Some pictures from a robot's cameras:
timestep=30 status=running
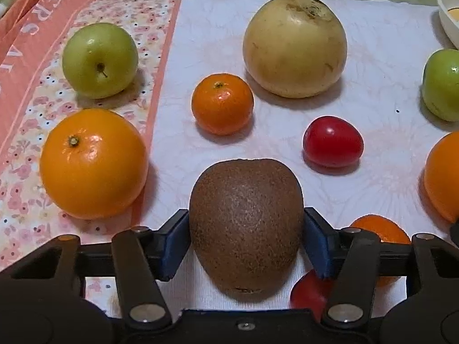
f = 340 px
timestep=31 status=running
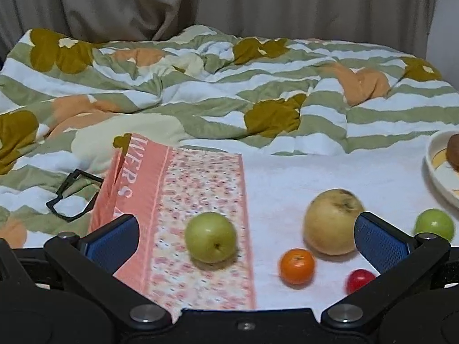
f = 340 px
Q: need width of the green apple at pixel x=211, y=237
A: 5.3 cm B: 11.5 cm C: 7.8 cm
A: A
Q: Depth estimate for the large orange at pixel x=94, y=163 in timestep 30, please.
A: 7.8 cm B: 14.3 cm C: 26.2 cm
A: B
